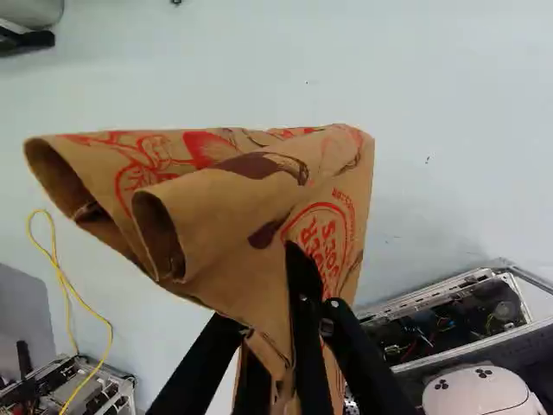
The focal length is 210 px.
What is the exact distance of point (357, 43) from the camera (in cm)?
63.7

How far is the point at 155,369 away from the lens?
43.25 inches

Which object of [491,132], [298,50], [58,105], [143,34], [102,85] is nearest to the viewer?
[491,132]

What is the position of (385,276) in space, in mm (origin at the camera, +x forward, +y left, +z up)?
(726, -363, -206)

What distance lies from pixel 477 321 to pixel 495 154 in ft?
1.592

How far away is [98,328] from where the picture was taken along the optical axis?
1165 millimetres

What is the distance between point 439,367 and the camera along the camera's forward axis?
40.8 centimetres

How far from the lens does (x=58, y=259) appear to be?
1.180m

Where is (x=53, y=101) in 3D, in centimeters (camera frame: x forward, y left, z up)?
(102.4, 121.4, 61.7)

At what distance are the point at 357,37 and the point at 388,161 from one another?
15.93 inches

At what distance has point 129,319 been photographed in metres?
1.092

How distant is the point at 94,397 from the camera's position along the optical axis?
95.0cm

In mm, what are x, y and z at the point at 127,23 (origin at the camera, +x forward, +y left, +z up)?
(841, 673, 841)

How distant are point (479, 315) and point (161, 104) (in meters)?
1.326

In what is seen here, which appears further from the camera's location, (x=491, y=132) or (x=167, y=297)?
(x=167, y=297)

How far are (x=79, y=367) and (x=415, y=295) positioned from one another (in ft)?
5.609

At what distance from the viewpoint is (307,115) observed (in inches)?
28.06

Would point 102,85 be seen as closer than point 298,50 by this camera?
No

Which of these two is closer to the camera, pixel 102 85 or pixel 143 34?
pixel 143 34

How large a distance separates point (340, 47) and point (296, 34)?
16.0 centimetres

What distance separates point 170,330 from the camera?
1.029 metres

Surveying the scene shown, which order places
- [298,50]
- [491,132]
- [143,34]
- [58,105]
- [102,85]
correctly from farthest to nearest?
[58,105] > [102,85] > [143,34] > [298,50] > [491,132]

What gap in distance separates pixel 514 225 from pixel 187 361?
2.989 ft
